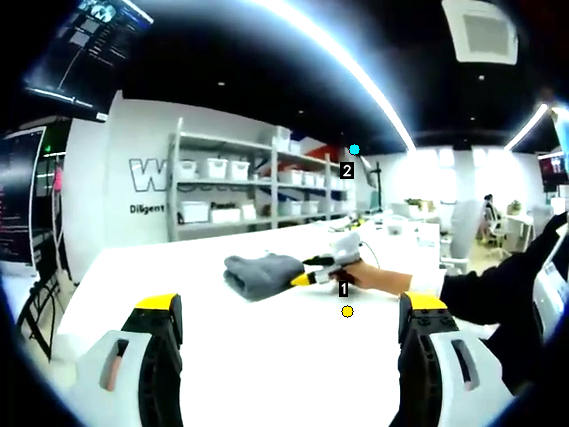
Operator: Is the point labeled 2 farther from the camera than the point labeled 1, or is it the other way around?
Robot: The point labeled 2.
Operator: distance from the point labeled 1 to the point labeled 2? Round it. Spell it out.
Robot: Five hundred eighty-seven centimetres.
